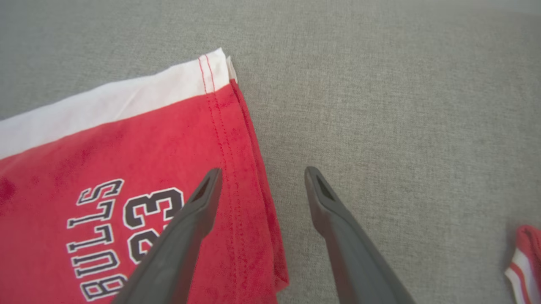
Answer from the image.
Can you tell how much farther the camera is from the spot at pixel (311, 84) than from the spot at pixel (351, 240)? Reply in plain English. The camera's distance to the spot at pixel (311, 84) is greater than its distance to the spot at pixel (351, 240) by 0.073 meters.
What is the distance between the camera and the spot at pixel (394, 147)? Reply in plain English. The camera is separated from the spot at pixel (394, 147) by 0.126 meters.
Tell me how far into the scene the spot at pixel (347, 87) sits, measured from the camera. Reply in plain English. The spot at pixel (347, 87) sits 0.139 meters from the camera.
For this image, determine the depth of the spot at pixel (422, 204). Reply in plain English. Looking through the camera, the spot at pixel (422, 204) is about 0.118 meters away.
